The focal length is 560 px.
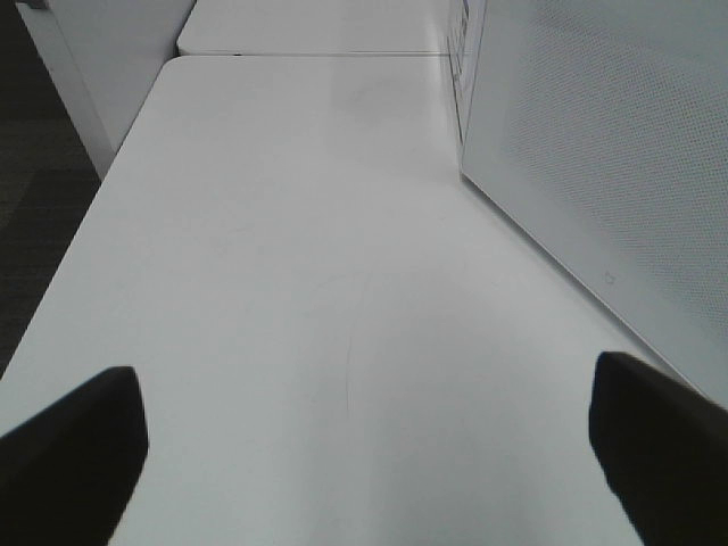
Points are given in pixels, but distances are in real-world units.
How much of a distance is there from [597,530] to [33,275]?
1429 mm

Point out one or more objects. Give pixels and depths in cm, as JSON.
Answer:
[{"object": "bench", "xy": [296, 228], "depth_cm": 50.9}]

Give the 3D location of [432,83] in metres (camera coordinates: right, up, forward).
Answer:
(0.084, 0.195, 0.664)

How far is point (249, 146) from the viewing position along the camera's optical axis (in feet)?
1.941

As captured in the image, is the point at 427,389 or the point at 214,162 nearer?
the point at 427,389

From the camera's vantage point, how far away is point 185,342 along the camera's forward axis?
16.88 inches

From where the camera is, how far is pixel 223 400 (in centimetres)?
39.6

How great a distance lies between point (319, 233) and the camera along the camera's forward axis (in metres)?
0.504

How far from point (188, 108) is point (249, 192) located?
167 mm

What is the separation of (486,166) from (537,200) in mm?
64

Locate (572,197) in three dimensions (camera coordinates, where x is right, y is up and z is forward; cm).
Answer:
(15.6, 3.8, 41.8)

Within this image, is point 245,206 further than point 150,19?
No

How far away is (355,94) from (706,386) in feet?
1.484

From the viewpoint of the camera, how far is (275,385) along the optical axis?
15.86 inches

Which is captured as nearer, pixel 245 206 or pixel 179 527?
pixel 179 527

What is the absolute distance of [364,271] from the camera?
1.553ft

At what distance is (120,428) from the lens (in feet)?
0.357

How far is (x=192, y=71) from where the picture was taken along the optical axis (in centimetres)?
69.3
